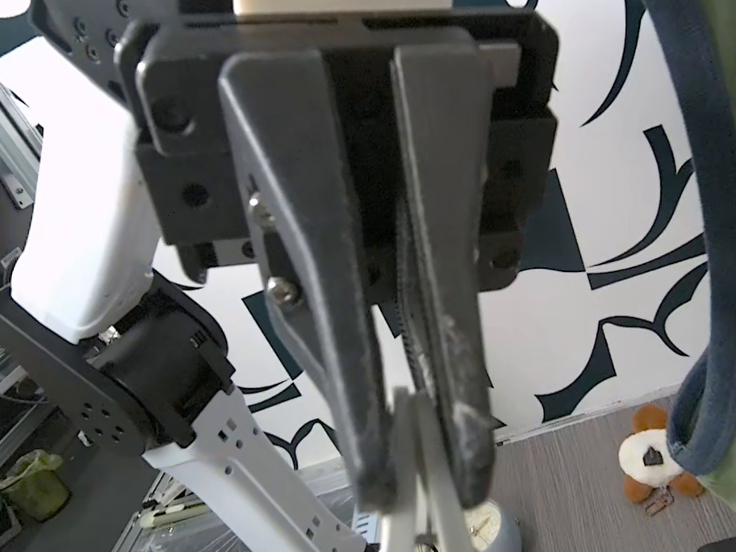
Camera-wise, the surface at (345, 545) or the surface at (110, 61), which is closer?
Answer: Looking at the surface at (345, 545) and the surface at (110, 61), what sits nearer the lens is the surface at (110, 61).
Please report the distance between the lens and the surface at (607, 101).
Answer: The surface at (607, 101) sits 557 millimetres from the camera.
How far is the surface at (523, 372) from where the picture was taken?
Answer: Seen from the camera, the surface at (523, 372) lies at a depth of 733 millimetres.
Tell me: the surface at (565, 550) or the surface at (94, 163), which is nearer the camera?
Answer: Of the surface at (94, 163) and the surface at (565, 550), the one nearer the lens is the surface at (94, 163).
